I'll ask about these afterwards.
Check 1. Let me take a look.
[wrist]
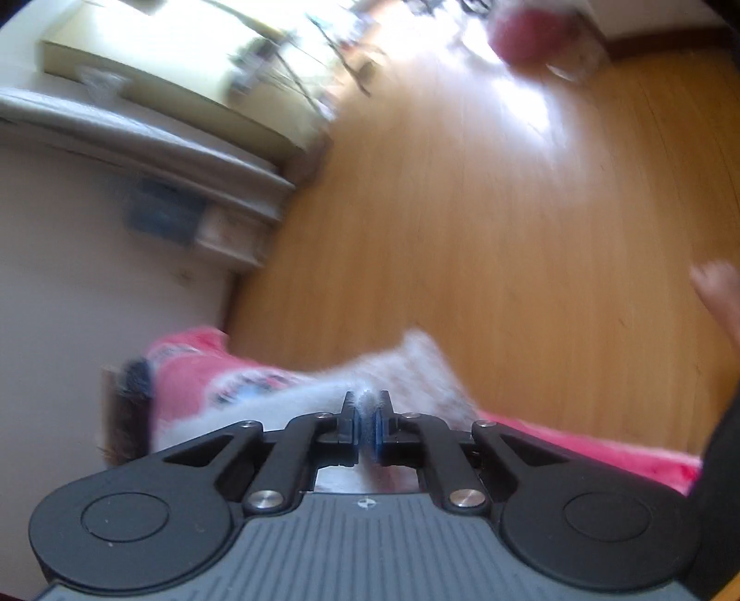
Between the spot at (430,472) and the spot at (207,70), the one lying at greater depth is the spot at (207,70).
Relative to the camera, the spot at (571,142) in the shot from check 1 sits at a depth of twenty-five inches.
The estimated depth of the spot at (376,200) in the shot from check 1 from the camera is forty-four inches.
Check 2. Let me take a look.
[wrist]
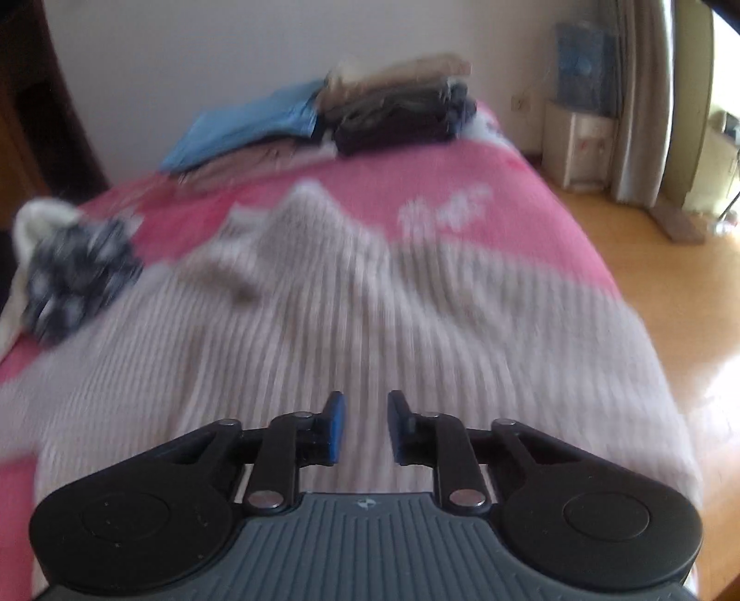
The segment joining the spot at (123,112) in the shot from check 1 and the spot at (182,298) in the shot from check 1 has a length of thirty-eight inches.
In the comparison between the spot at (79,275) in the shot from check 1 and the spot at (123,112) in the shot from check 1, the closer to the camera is the spot at (123,112) in the shot from check 1.
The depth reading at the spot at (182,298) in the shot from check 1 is sixty-two inches.
